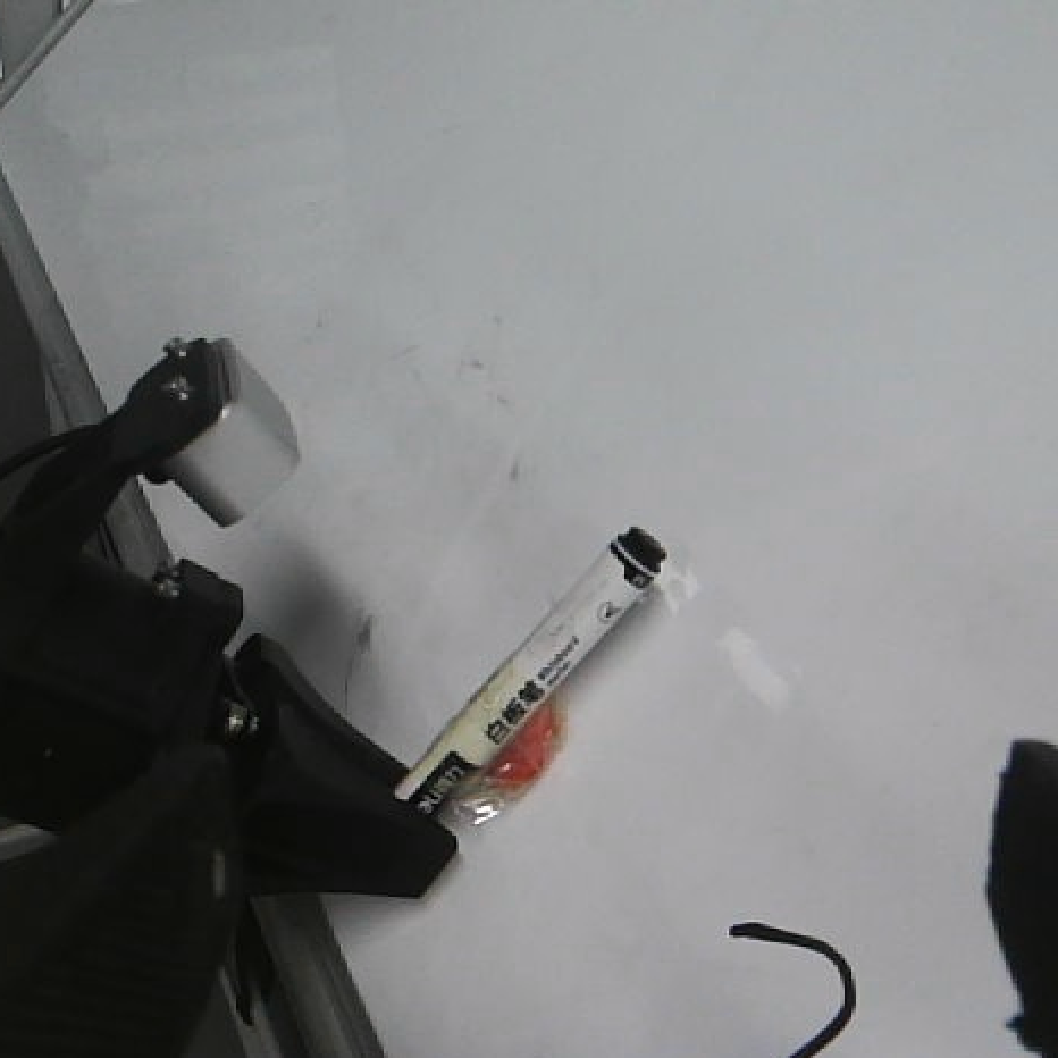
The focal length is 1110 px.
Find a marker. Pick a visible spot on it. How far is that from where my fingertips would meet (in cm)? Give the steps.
Where the fingertips would meet: at (640, 823), depth ≈ 11.7 cm
Marker: at (616, 580), depth ≈ 29.6 cm
Forward = object depth − fingertip depth = 29.6 − 11.7 = 17.9 cm
Right of the fingertips ≈ -0.5 cm
Down from the fingertips ≈ -1.6 cm
Straight-line distance = √(forward² + right² + down²) = √(17.9² + (-0.5)² + (-1.6)²) = 18.0 cm
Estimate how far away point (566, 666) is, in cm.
30.1
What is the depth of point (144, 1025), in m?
0.09
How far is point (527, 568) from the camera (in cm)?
34.2
